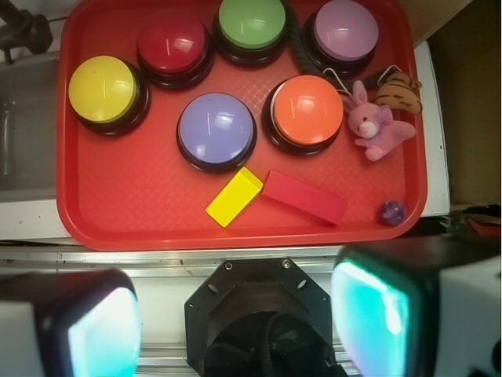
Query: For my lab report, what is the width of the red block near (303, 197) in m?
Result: 0.027m
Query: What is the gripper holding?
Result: Nothing
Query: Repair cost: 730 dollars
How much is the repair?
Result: The repair costs 730 dollars.
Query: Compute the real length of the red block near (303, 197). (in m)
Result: 0.091m
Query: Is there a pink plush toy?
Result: Yes, there is a small pink plush toy on the right.
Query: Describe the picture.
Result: A red tray beside a sink holds several colourful round buttons, two blocks, small plush toys and a little purple ball, with parts of a gripper in the foreground.
